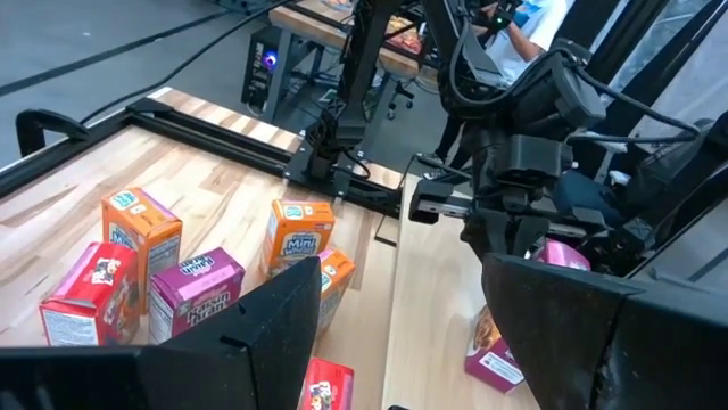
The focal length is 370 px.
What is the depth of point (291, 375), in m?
0.079
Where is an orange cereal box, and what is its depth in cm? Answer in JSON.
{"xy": [337, 267], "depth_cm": 41.4}
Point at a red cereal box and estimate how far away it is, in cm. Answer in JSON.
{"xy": [89, 311], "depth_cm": 29.0}
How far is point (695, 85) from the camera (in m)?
2.447
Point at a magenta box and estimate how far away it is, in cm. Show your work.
Pixel: (198, 286)
Opposite edges: (149, 312), (241, 266)
Apparent size = sqrt((241 - 149)^2 + (312 - 266)^2) = 103 px
True size ≈ 9.4 cm
Distance = focal length * true size / apparent size = 370 * 9.4 / 103 = 33.8 cm
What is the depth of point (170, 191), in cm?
58.9
